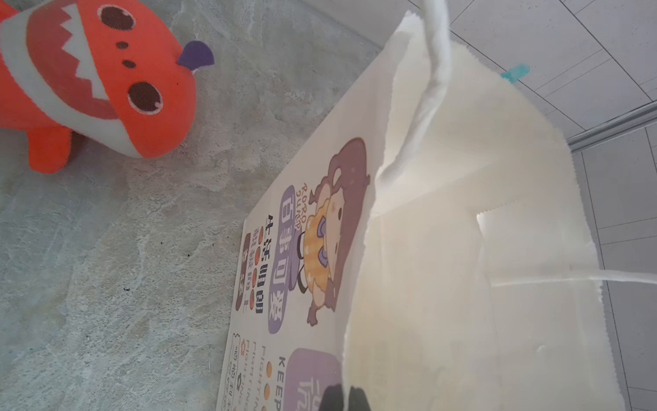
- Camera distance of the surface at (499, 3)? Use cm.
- 50.5 cm or so.
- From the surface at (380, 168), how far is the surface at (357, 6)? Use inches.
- It's about 21.5 in.
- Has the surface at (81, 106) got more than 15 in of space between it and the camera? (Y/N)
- N
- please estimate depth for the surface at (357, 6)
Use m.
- The depth is 0.534 m.
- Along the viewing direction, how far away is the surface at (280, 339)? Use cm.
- Roughly 13.8 cm from the viewpoint.
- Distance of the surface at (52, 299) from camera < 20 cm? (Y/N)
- N
